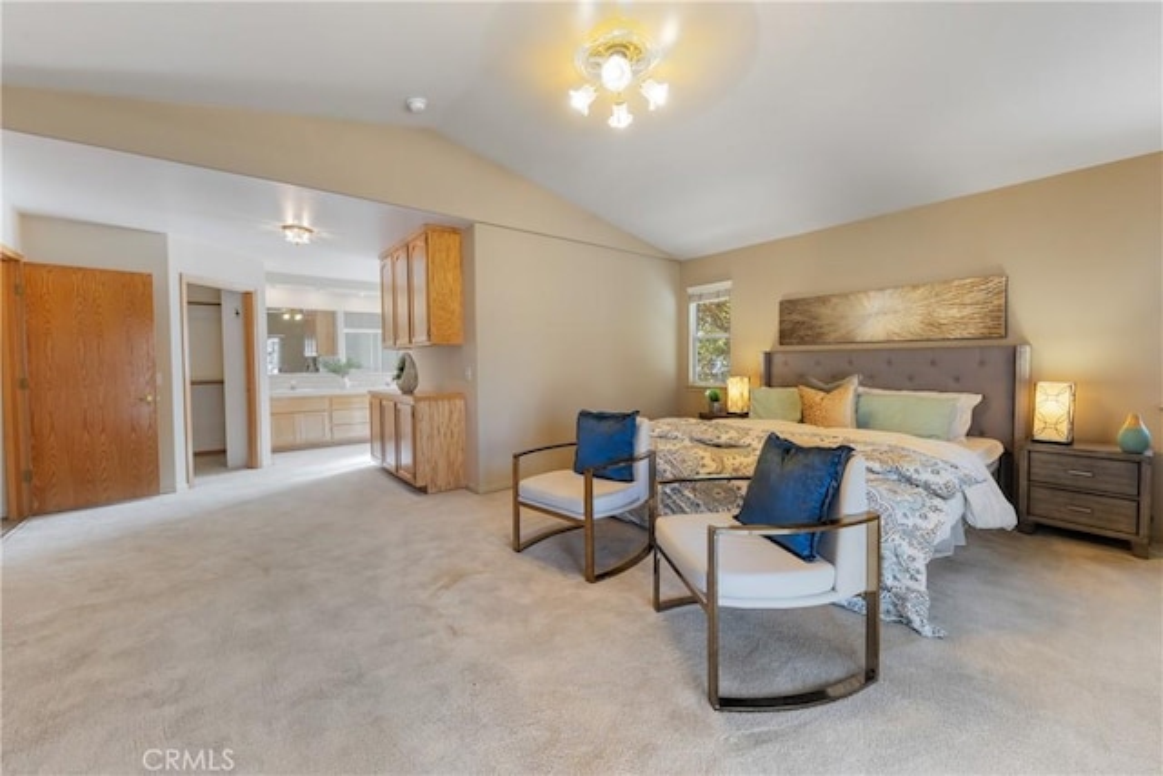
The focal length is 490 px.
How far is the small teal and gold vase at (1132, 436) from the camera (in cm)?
300.0
